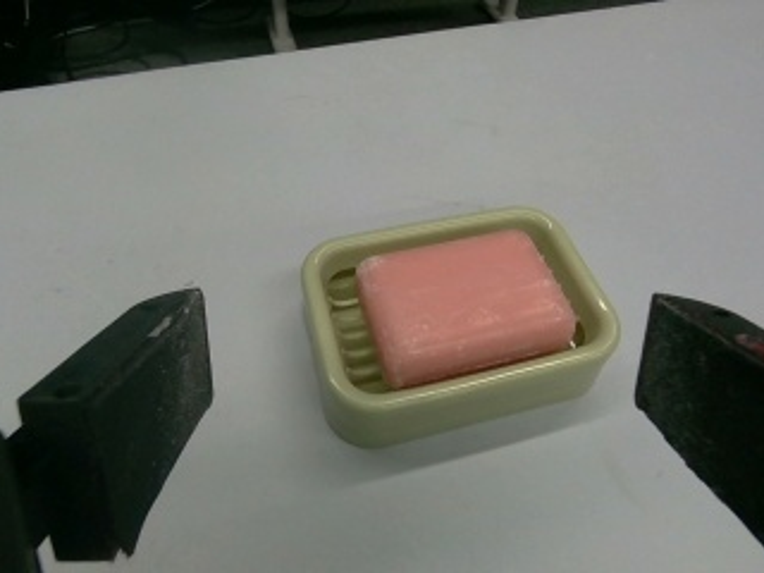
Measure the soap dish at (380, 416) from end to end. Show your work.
True size ≈ 12.1 cm
Opposite edges: (314, 351), (602, 294)
Size in pixels = √((602 − 314)² + (351 − 294)²) = 294 px
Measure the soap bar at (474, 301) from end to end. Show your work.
True size ≈ 7.4 cm
Opposite edges: (372, 326), (555, 282)
Size in pixels = √((555 − 372)² + (326 − 282)²) = 188 px
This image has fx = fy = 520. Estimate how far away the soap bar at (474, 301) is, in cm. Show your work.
Depth = focal length × true size ÷ size in pixels = 520 × 7.4 ÷ 188 = 20.5 cm
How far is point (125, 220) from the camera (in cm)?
27.5
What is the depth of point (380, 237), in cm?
23.2
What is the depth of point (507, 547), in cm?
18.8
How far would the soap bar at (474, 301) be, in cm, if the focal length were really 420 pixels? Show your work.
Depth = focal length × true size ÷ size in pixels = 420 × 7.4 ÷ 188 = 16.5 cm
